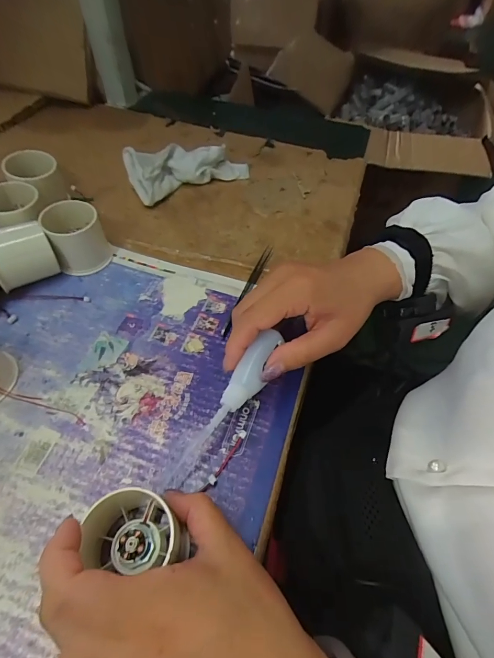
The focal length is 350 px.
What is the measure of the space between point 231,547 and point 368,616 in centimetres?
8.8

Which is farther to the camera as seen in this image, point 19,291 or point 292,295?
point 19,291

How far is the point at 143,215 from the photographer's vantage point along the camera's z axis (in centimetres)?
41.1

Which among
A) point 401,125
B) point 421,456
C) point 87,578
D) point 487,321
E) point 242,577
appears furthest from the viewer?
point 401,125

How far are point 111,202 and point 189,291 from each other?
0.173m

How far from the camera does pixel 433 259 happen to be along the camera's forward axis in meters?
0.297

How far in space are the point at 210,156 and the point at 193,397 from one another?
322 mm

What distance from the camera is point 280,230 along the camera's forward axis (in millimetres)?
408

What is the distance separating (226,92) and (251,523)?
1036mm

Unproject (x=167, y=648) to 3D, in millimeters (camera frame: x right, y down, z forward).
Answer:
(-33, 133, 146)

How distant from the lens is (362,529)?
266 mm

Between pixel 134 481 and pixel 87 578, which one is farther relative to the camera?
pixel 134 481

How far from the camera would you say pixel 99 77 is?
21.84 inches

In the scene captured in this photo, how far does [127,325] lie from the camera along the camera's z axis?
0.318 metres

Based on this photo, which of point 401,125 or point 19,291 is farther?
point 401,125

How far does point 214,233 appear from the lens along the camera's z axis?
397 millimetres

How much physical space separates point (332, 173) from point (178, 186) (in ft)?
0.691

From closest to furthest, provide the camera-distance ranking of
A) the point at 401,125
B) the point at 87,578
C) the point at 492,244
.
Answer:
the point at 87,578 < the point at 492,244 < the point at 401,125

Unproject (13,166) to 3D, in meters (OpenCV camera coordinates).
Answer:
(-0.241, -0.168, 0.361)

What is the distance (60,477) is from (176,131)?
1.627 feet

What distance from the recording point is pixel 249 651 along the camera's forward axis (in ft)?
0.513

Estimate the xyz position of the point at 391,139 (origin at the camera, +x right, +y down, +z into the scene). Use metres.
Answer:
(0.445, -0.584, 1.079)

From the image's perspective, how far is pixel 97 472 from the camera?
24.4cm
